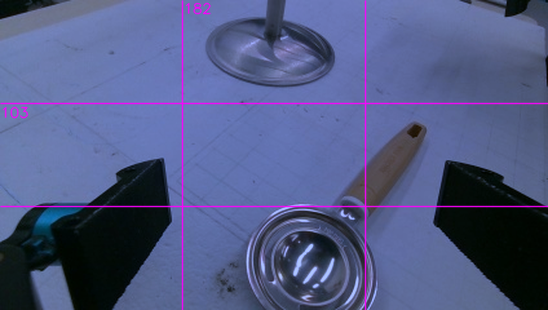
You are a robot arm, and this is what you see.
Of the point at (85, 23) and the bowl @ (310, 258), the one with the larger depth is the point at (85, 23).
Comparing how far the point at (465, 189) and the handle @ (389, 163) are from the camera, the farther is the handle @ (389, 163).
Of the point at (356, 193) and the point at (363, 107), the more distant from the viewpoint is the point at (363, 107).
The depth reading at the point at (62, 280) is 14 cm.
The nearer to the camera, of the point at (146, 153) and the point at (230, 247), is the point at (230, 247).
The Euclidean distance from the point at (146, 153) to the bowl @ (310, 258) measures 14 cm.
